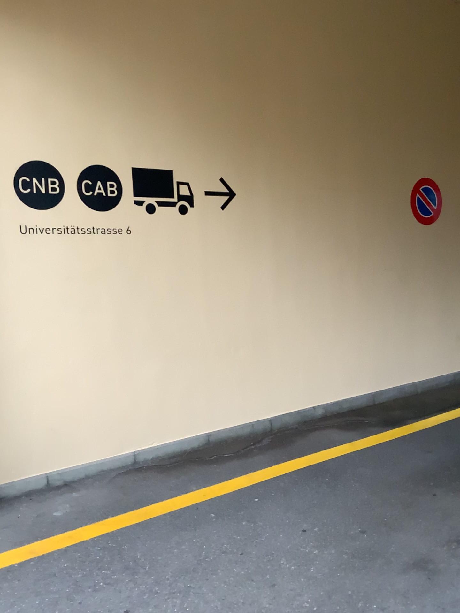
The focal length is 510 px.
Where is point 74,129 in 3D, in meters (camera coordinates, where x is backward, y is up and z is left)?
(-3.54, 1.19, 1.08)

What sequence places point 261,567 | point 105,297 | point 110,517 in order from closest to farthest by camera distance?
point 261,567
point 110,517
point 105,297

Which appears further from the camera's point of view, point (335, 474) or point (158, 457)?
point (158, 457)

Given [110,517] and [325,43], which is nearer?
[110,517]

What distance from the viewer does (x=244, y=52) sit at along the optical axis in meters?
4.23

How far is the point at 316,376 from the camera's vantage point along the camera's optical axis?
4766 millimetres

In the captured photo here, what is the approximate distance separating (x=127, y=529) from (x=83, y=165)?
7.89 ft

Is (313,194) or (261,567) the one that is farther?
(313,194)

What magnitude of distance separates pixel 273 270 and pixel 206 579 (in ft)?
8.80

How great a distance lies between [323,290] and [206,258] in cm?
128

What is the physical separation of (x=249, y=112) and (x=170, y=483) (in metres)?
3.02

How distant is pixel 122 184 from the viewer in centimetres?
374

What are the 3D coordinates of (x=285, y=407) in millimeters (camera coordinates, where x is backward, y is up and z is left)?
(-4594, -976, -510)

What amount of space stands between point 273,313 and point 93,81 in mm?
2337

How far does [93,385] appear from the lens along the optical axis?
3.68 meters

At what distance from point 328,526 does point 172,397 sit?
167 centimetres

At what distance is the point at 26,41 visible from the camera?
11.0ft

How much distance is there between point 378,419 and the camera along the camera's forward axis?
14.9ft

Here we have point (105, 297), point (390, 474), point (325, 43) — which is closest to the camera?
point (390, 474)

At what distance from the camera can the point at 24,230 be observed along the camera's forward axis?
3.38 meters

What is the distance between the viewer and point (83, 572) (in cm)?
245

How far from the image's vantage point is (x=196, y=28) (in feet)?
13.1

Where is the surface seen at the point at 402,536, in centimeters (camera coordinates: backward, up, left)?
(-263, -123, -90)
